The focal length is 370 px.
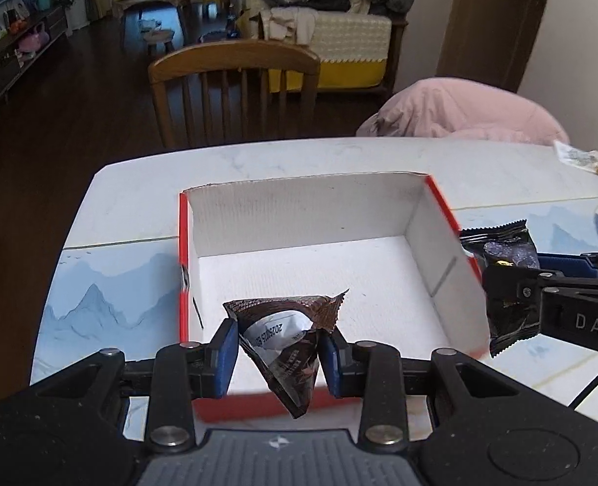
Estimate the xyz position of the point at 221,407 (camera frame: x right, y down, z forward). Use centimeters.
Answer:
(-5.9, 12.8, 26.0)

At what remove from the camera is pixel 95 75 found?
7.794ft

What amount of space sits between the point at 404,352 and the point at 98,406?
1.172ft

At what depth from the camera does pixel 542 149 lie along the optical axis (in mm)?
687

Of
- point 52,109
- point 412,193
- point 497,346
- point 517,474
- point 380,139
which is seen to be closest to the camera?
point 517,474

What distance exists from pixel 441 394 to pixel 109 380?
0.08 meters

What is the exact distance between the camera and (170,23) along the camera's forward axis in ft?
9.84

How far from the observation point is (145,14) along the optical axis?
10.724 feet

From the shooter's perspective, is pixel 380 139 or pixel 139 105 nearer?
pixel 380 139

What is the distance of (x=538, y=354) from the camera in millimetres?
374

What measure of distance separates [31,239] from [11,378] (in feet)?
2.16

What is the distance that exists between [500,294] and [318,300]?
0.367ft

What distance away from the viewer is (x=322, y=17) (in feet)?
5.32

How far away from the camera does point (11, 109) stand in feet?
6.67

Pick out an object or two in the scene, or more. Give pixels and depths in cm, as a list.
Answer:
- box [439, 227]: 38.7 cm
- pink cushion [463, 112]: 78.2 cm
- brown packet [288, 345]: 13.4 cm
- counter [125, 266]: 41.7 cm
- wooden chair [234, 55]: 84.5 cm

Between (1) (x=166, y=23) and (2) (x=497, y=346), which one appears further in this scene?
(1) (x=166, y=23)

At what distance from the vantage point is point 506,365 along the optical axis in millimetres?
367

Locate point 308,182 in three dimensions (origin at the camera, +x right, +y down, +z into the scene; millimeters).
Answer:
(11, -63, 385)
